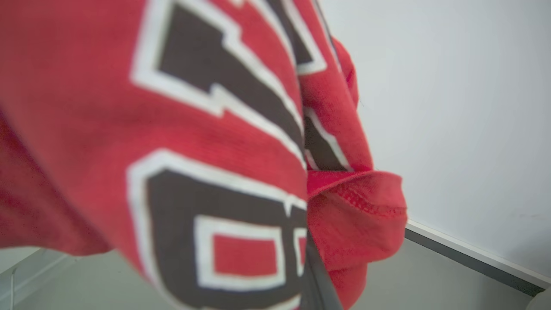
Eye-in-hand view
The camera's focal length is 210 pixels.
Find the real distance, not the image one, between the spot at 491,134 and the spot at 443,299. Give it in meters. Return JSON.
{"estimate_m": 0.36}

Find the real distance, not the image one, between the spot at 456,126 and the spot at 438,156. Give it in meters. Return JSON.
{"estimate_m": 0.07}

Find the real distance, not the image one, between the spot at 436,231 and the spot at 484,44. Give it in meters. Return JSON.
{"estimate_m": 0.43}

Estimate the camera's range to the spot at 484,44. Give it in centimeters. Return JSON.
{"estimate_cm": 30}

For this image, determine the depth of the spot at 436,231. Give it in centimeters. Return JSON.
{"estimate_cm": 53}

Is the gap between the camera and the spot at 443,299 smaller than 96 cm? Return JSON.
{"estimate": true}

